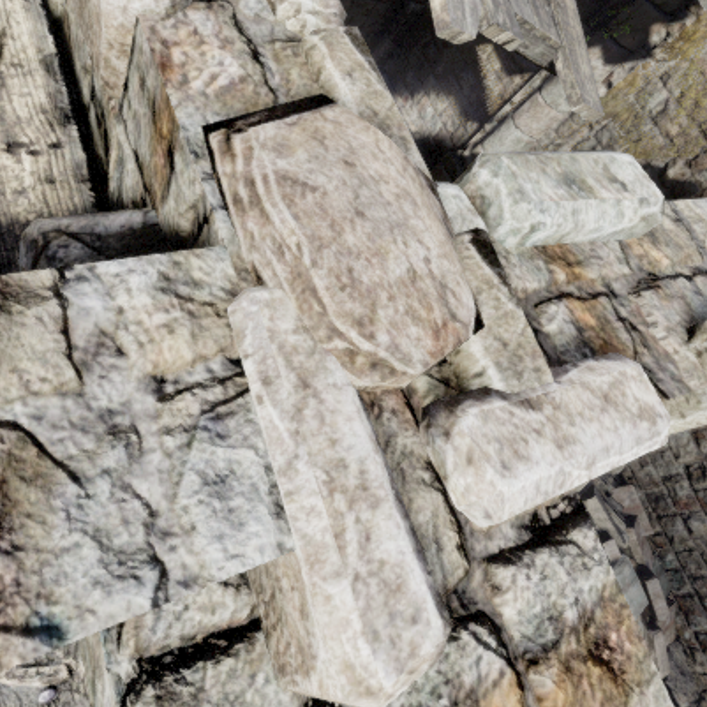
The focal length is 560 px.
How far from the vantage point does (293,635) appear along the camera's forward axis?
42.3 inches

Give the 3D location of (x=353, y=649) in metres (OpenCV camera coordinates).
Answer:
(-0.01, 0.46, 0.95)

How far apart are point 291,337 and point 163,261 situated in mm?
298

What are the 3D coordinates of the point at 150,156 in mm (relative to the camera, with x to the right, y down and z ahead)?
(-543, -529, 1400)

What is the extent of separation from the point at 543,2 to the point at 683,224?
5.26 metres

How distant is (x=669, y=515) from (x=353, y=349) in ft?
37.3

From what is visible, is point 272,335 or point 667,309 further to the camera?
point 667,309

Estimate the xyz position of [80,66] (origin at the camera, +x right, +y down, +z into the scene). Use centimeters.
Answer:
(-97, -102, 179)

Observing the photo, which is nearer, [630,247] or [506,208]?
[506,208]

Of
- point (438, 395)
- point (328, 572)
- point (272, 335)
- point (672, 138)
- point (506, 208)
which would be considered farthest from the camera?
point (672, 138)

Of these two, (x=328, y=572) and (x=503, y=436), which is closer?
(x=328, y=572)

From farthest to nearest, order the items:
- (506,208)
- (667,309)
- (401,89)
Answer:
1. (401,89)
2. (667,309)
3. (506,208)

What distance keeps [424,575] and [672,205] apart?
168 centimetres

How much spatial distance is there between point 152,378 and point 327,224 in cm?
45

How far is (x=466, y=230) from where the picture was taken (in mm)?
1398

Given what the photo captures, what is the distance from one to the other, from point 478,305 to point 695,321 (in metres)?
0.90

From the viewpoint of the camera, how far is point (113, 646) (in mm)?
1107

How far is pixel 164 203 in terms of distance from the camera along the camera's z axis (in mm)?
1381

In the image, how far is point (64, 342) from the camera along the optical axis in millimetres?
929

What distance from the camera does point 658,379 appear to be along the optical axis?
1631 millimetres

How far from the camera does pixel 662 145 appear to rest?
9500mm

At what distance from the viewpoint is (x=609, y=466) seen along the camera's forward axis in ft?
4.35

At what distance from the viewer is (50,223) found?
4.25ft
